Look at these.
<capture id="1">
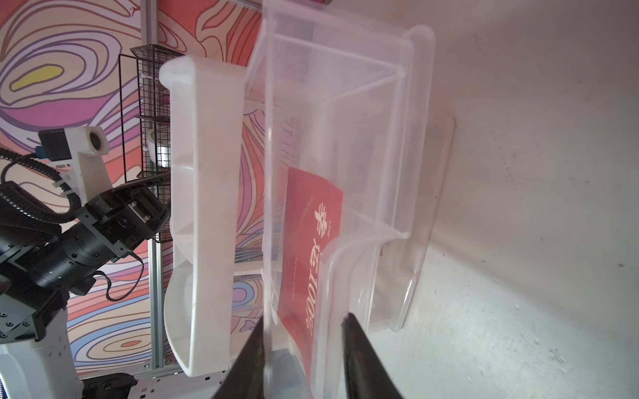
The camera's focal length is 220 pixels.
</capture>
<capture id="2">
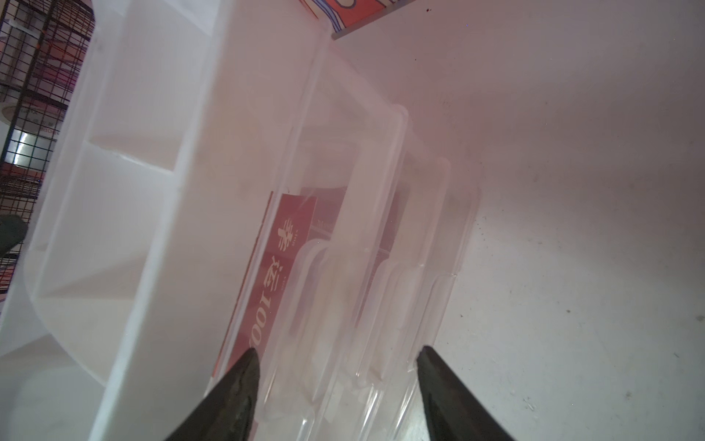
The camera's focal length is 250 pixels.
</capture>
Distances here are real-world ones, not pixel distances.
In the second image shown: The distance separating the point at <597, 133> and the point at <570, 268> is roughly ninety-six millimetres.
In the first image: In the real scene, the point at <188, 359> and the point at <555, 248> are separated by two hundred ninety-two millimetres, point to point.
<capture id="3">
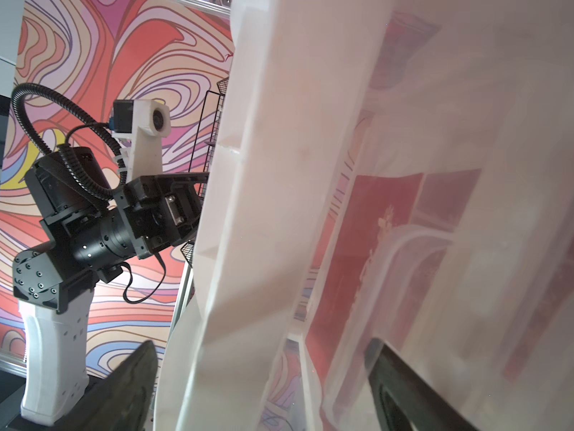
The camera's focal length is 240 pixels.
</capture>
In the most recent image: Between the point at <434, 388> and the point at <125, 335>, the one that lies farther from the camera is the point at <125, 335>.
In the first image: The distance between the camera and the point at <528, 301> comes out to one hundred sixty-three millimetres.
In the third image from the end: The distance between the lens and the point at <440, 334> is two hundred twenty-five millimetres.
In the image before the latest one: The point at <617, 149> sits one hundred seventy-five millimetres from the camera.
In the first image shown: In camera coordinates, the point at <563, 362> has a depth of one hundred forty-six millimetres.
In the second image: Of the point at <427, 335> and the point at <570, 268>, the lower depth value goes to the point at <570, 268>.
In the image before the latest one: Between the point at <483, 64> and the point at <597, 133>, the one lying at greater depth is the point at <483, 64>.
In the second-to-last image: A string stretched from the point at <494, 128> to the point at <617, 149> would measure eighty-five millimetres.
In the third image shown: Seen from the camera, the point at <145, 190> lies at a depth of two hundred fourteen millimetres.
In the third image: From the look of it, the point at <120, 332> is six hundred forty-nine millimetres from the camera.
